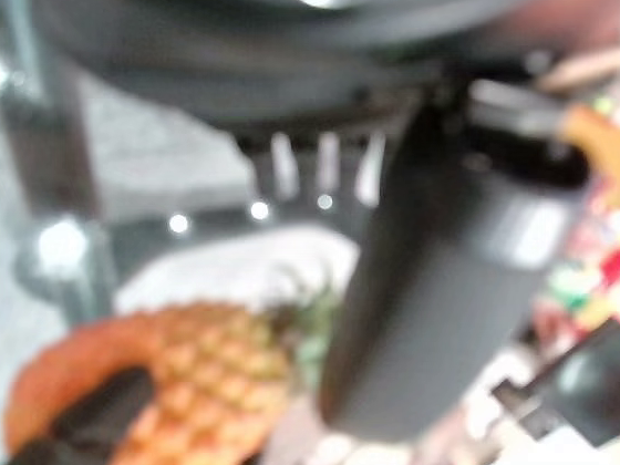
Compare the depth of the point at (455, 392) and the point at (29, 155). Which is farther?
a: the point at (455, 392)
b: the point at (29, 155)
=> b: the point at (29, 155)
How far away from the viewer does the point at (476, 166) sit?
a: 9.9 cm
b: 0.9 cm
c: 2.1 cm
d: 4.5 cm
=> d: 4.5 cm
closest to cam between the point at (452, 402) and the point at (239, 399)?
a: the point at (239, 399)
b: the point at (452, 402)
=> b: the point at (452, 402)
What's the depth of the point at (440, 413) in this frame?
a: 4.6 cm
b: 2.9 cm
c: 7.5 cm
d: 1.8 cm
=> c: 7.5 cm
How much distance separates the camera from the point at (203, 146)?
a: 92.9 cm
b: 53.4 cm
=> b: 53.4 cm
